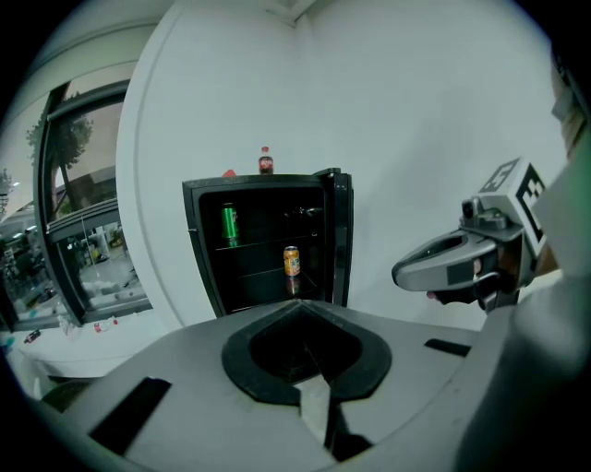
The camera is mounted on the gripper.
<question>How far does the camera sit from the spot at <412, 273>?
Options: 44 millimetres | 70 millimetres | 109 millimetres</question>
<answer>109 millimetres</answer>
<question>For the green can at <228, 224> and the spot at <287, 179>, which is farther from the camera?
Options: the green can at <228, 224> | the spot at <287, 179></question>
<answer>the green can at <228, 224></answer>
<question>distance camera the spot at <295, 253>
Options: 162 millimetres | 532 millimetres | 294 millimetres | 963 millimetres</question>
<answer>532 millimetres</answer>
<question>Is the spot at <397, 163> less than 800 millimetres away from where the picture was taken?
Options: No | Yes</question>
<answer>Yes</answer>
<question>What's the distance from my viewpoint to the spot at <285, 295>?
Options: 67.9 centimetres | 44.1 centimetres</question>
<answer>44.1 centimetres</answer>
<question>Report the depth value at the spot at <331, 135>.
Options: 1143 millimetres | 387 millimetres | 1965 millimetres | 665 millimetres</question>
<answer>665 millimetres</answer>
